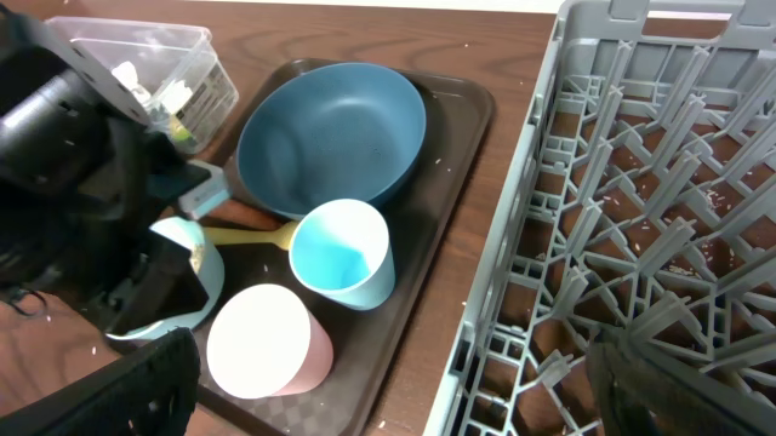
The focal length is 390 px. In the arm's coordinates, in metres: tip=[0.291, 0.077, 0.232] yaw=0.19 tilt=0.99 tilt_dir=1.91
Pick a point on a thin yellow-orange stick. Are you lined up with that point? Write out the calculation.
Thin yellow-orange stick: at (245, 237)
Spot straight below the gripper: (442, 413)
Gap right in the picture ≈ -0.201 m
Gap up in the picture ≈ 0.172 m
Picture right, in the arm's axes = (cos(yaw), sin(yaw)) = (cos(0.19), sin(0.19)) = (0.982, 0.189)
Picture up, in the arm's axes = (-sin(yaw), cos(yaw)) = (-0.189, 0.982)
Move = gap right × picture right + gap up × picture up = -0.201 × (0.982, 0.189) + 0.172 × (-0.189, 0.982) = (-0.230, 0.131) m
New position = tip + move = (0.291, 0.077) + (-0.230, 0.131) = (0.061, 0.208) m
Length of the move = √((-0.230)² + 0.131²) = 0.265 m
Lined up (within 0.02 m)? 0.265 ≥ 0.02, so no
